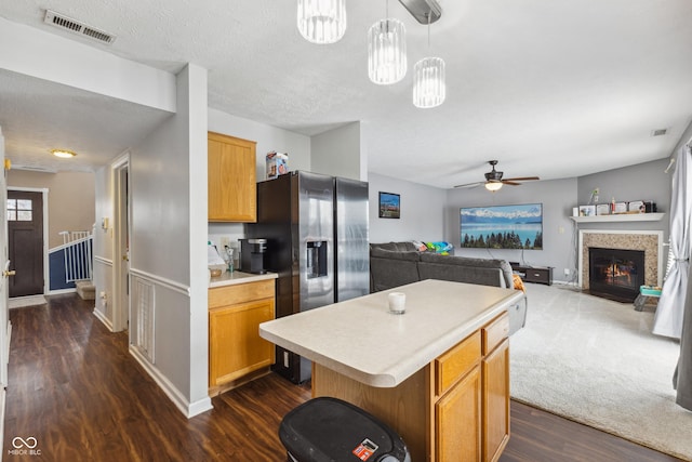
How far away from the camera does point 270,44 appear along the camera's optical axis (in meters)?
1.94

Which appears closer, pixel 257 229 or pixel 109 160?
pixel 257 229

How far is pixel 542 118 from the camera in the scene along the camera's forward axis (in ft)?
10.6

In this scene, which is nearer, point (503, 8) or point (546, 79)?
point (503, 8)

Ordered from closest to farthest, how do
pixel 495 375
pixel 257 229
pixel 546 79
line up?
pixel 495 375, pixel 546 79, pixel 257 229

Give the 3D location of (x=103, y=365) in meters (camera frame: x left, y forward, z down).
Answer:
(2.29, 2.90, 1.26)

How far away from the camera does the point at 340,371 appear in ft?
2.96

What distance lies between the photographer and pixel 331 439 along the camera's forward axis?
954 mm

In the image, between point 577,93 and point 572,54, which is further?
point 577,93

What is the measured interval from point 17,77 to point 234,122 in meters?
1.56

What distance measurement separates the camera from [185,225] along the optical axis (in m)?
2.21

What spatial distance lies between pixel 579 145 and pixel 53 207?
9271mm

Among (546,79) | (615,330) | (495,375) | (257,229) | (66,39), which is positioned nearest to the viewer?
(495,375)

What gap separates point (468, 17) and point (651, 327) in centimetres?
447

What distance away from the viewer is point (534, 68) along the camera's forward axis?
224 cm

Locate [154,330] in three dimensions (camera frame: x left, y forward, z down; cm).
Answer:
(166, 267, 86)

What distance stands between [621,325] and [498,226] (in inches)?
153

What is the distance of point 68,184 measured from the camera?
249 inches

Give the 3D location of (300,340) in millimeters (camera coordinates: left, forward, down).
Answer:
(159, 1065, 377)

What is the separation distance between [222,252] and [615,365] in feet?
12.7

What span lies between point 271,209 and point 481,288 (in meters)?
1.85

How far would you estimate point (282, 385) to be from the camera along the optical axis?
8.43 feet

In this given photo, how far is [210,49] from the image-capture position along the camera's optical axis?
78.7 inches
